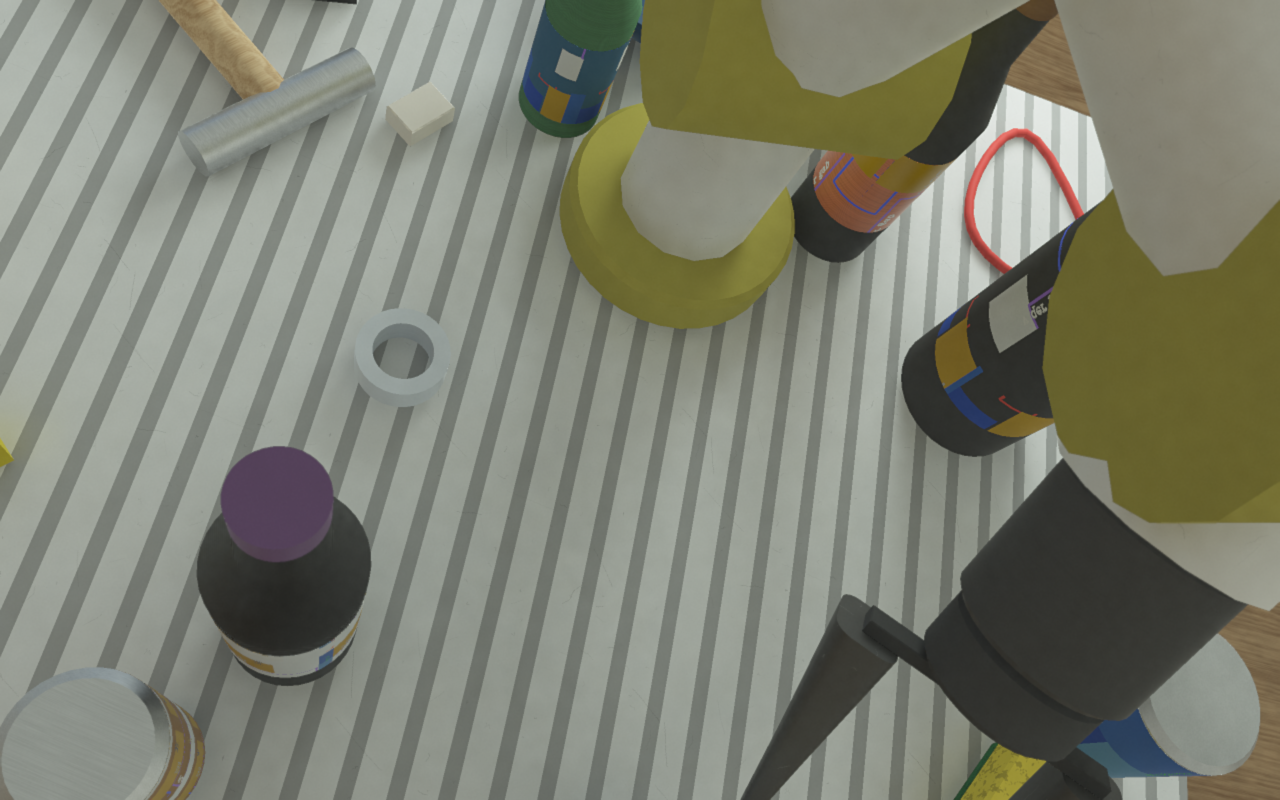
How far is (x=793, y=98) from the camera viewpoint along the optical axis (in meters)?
0.436

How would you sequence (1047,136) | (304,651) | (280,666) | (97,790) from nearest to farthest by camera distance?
(97,790), (304,651), (280,666), (1047,136)

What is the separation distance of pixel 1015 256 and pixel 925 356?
146mm

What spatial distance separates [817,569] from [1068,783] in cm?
22.8

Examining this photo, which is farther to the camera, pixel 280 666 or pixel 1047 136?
pixel 1047 136

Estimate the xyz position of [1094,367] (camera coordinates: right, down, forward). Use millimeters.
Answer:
(143, -10, 320)

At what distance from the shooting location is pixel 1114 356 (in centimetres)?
31.2

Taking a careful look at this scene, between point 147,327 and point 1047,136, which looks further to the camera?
point 1047,136

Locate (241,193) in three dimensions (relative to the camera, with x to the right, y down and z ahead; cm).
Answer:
(-22.0, -11.4, 56.1)

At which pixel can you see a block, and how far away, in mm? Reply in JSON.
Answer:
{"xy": [419, 113], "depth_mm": 595}

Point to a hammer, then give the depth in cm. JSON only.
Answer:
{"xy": [259, 89], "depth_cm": 56.0}

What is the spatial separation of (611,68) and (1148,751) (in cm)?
45.7

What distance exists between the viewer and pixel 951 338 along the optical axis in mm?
596

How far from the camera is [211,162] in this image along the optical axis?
0.543m

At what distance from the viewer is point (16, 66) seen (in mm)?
550

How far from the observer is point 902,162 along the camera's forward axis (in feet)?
1.844

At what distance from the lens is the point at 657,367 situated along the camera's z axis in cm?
59.8

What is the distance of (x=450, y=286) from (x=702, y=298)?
0.473 ft

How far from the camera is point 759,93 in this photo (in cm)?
43.1
